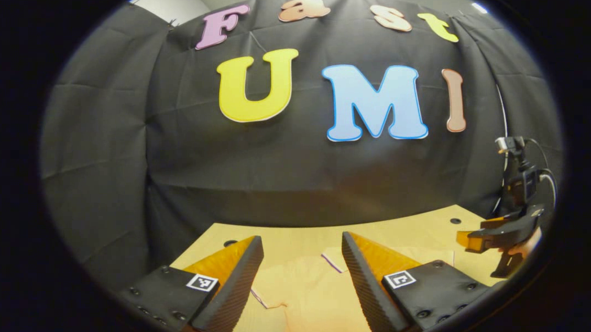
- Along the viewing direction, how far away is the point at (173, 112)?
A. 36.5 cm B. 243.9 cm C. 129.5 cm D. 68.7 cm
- D.
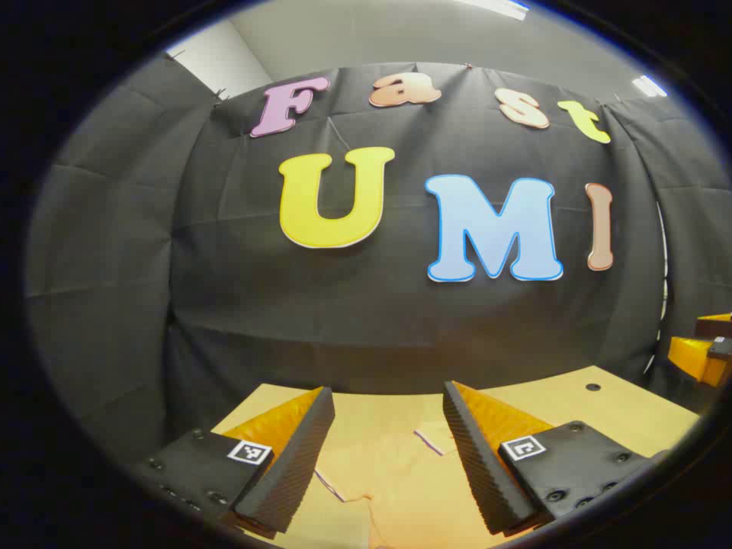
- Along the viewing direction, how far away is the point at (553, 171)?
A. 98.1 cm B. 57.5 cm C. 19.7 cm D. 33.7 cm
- B.
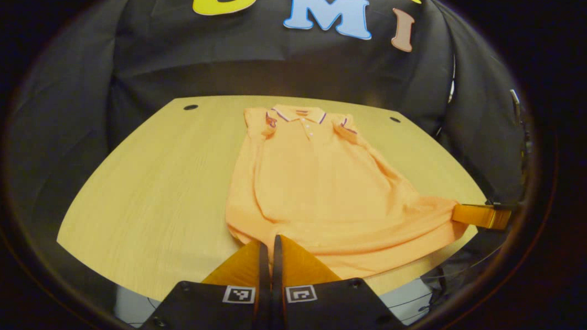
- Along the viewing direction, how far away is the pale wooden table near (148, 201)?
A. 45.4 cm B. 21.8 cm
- B.
